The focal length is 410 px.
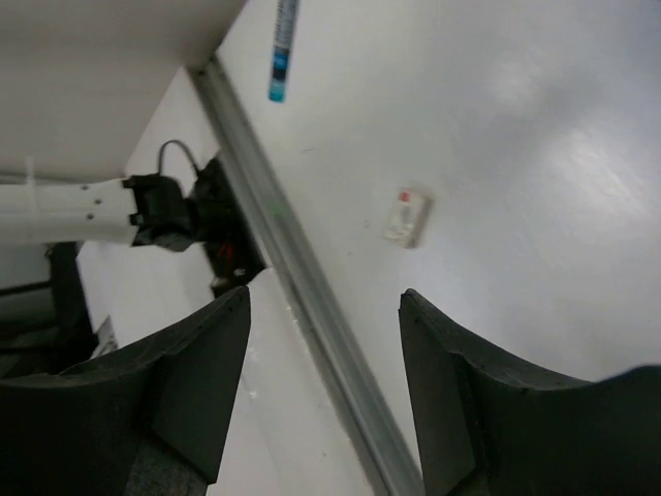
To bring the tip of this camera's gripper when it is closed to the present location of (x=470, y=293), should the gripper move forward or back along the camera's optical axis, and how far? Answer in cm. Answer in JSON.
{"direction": "forward", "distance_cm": 22.1}

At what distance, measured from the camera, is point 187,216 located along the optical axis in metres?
0.500

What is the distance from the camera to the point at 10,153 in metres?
0.673

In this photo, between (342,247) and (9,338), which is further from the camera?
(9,338)

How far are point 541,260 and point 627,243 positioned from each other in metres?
0.060

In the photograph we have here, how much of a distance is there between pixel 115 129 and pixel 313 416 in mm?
610

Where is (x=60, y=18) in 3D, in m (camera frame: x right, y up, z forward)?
(-0.379, 0.308, 0.544)

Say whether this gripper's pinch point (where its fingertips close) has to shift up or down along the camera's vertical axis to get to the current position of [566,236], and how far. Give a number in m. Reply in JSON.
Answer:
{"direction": "up", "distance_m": 0.026}

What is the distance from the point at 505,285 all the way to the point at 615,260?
83 millimetres

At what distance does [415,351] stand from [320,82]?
1.443 feet

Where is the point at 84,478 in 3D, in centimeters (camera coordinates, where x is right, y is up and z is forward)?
(-3.8, -3.5, 6.0)

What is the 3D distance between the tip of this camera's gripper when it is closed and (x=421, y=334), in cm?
5.0

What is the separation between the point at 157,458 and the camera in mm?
76

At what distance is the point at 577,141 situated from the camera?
0.315 meters

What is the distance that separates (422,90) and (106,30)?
48.2cm

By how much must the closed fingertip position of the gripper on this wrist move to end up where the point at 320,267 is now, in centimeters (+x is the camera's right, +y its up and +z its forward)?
(-1.7, -0.7, 33.9)

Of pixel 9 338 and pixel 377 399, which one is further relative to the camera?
pixel 9 338

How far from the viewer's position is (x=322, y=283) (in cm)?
48.6

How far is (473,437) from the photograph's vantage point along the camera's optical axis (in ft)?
0.218

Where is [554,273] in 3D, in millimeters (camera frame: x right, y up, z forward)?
(173, -23, 326)

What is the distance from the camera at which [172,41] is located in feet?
2.081

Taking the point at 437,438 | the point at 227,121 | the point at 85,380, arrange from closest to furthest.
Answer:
the point at 85,380 < the point at 437,438 < the point at 227,121

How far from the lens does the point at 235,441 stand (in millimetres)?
587

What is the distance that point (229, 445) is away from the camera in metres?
0.596

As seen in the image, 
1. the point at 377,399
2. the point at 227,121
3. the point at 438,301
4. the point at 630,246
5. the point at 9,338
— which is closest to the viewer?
the point at 630,246

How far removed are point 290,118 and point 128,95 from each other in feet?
1.138
